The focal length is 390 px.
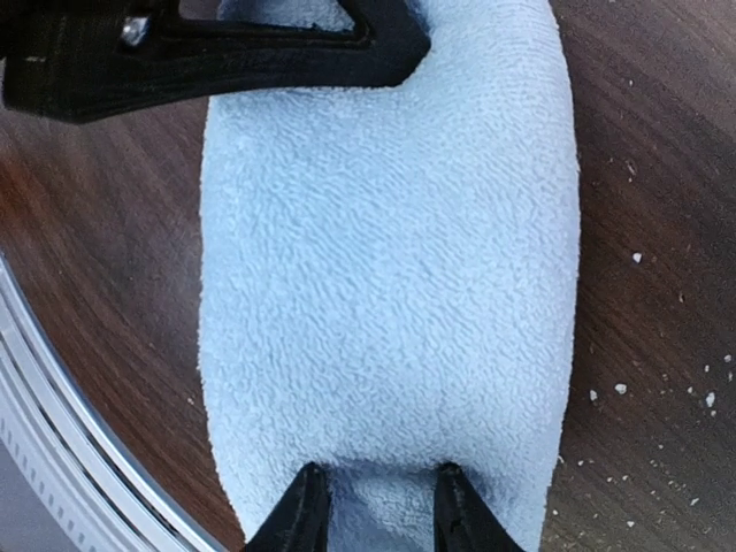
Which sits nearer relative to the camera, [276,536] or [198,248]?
[276,536]

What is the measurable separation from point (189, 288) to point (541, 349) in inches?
4.70

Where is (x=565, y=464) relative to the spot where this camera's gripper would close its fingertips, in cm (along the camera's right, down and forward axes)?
(6.2, 0.9, 1.6)

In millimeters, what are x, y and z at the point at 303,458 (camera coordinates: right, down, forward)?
(-18, 46, 89)

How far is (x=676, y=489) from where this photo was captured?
9.9 centimetres

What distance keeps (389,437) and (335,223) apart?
52 millimetres

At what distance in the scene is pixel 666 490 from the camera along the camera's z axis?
10.0cm

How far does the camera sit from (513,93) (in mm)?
76

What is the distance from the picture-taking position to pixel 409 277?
85 millimetres

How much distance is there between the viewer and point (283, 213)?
90 millimetres

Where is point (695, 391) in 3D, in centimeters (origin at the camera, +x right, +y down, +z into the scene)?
(11.0, 4.0, 9.8)

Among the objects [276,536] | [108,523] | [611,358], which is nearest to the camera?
[276,536]

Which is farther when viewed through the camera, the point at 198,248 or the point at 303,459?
the point at 198,248

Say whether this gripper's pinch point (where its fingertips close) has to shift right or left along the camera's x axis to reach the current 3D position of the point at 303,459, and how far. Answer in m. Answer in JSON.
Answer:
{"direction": "left", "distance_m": 0.019}

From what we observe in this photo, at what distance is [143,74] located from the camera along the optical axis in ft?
0.182

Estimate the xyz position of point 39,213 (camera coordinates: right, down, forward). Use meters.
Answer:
(-0.183, -0.033, 0.157)

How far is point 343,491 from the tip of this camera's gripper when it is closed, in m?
0.011

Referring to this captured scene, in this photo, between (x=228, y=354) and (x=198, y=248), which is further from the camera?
(x=198, y=248)

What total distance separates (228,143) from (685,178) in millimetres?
138

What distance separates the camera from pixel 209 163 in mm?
92

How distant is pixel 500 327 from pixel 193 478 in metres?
0.143

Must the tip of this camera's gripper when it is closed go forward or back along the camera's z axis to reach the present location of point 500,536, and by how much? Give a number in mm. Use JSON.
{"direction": "back", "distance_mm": 34}

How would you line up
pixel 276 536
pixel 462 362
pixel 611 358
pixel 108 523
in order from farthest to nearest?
pixel 108 523 → pixel 611 358 → pixel 462 362 → pixel 276 536

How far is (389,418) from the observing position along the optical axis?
0.087 metres

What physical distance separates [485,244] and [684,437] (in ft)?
0.356

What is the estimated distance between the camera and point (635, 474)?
4.05 inches

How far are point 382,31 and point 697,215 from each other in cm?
11.1
